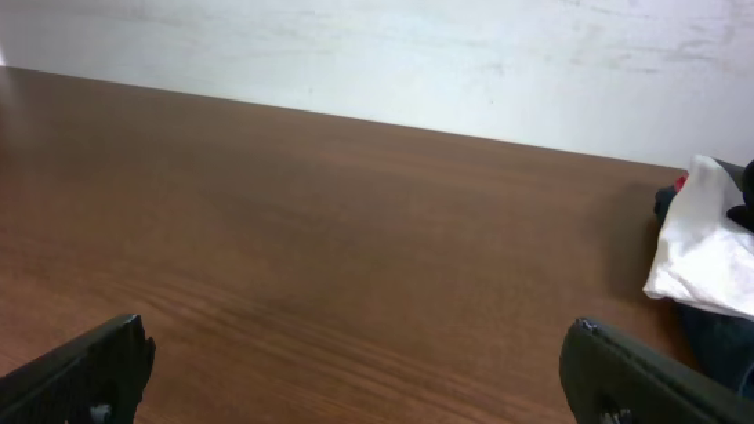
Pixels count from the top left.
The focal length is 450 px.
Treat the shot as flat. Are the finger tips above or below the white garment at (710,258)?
below

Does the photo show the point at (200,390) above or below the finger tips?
below

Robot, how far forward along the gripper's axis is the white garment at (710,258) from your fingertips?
approximately 174 millimeters

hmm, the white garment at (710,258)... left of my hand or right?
right

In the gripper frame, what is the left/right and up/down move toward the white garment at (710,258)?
right 234 millimeters and down 102 millimeters

